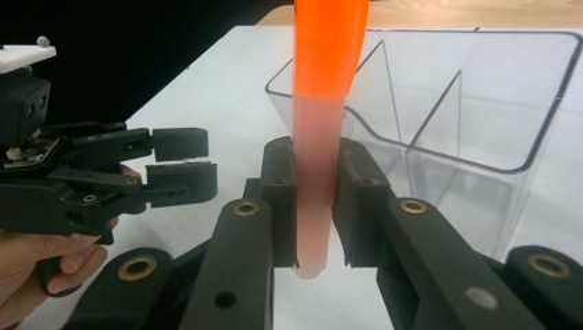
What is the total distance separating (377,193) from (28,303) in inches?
9.39

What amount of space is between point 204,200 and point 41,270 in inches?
4.65

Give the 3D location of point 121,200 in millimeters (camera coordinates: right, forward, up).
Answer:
(-89, 156, -19)

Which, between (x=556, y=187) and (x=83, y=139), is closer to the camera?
(x=556, y=187)

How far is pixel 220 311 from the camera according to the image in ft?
0.146

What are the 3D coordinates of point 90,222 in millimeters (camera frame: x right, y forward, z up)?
(-99, 146, -28)

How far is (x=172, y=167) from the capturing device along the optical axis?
0.172 meters

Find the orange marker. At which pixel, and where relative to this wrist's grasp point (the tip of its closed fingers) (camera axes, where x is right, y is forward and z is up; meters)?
[319, 138], offset (-0.001, -0.027, 0.014)

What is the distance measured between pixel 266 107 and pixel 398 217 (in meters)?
0.290

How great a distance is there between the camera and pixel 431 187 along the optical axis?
0.139 metres

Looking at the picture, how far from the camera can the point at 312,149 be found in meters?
0.086

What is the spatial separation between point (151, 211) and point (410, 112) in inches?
10.08

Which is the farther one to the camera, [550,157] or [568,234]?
[550,157]

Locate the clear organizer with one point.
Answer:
[481,124]

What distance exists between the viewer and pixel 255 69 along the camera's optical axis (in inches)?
16.31

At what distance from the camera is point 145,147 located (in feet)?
0.725

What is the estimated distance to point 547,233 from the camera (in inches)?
6.41

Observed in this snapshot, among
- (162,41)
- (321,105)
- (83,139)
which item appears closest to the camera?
(321,105)

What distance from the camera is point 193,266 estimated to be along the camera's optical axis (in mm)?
64
